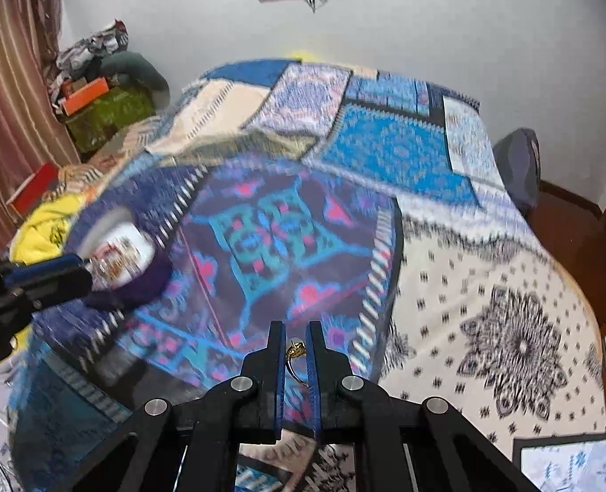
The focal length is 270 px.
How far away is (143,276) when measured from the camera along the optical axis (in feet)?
0.622

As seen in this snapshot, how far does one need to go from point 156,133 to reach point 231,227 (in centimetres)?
44.9

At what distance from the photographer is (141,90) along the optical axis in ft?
4.237

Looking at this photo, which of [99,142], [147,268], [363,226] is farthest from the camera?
[99,142]

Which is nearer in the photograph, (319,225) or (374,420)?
(374,420)

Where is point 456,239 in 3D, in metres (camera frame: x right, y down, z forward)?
(0.153, -0.009, 0.242)

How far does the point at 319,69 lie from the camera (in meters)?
0.601

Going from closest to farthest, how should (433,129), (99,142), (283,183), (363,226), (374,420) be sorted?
(374,420) < (363,226) < (283,183) < (433,129) < (99,142)

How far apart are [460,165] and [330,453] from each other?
493mm

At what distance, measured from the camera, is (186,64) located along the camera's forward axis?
1.245 metres

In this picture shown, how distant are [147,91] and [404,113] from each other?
1.631 m

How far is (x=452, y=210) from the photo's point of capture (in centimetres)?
31.7

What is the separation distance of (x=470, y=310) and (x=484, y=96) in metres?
1.395

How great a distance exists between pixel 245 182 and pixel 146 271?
13.1cm

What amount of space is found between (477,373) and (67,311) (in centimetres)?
34.4

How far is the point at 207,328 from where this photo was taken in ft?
0.635

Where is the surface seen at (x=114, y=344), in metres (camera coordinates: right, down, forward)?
(-0.154, 0.079, 0.175)

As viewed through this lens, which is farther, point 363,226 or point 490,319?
point 363,226

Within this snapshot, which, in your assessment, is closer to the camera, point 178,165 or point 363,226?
point 363,226

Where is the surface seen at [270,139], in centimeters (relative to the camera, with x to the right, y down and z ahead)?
(-5.0, -17.1, 41.2)

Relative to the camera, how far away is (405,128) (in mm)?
488

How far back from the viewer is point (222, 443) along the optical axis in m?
0.051

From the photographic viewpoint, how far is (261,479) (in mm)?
122
